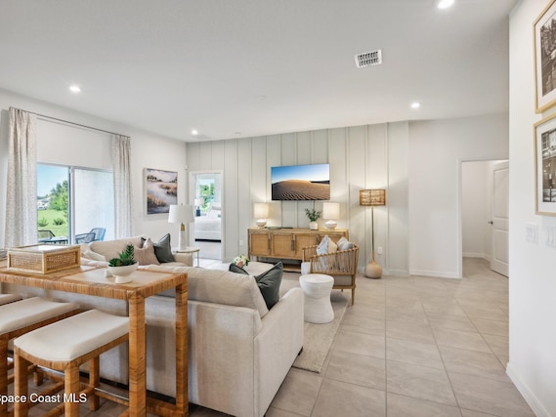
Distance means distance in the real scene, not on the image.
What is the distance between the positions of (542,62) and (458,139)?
3793 millimetres

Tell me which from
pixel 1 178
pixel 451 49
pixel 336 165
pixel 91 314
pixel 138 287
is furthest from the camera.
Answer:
pixel 336 165

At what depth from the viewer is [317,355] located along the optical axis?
100 inches

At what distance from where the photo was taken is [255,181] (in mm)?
6434

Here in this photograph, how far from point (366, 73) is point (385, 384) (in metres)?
3.05

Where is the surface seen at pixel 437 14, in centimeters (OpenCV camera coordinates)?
(124, -152, 232)

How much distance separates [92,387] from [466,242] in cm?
792

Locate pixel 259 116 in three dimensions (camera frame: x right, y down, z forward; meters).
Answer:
(-0.32, -1.56, 4.90)

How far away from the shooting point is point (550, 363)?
1751 millimetres

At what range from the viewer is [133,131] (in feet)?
18.3

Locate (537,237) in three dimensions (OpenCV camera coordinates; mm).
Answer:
(1619, 182, 1877)

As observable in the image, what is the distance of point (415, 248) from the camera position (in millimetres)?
5486

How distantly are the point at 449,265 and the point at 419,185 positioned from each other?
1511 mm

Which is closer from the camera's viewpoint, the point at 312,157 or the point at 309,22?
the point at 309,22

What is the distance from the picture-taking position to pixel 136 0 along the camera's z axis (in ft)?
6.78

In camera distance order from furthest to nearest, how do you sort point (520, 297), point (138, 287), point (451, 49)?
point (451, 49) → point (520, 297) → point (138, 287)

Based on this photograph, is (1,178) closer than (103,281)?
No

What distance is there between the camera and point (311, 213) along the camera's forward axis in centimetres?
590

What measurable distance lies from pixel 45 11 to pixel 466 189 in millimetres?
8134

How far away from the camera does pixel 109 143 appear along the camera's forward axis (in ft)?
16.7

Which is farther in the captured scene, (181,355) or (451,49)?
(451,49)

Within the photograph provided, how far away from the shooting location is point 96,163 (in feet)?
16.0

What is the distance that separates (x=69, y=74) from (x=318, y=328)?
3.94 metres
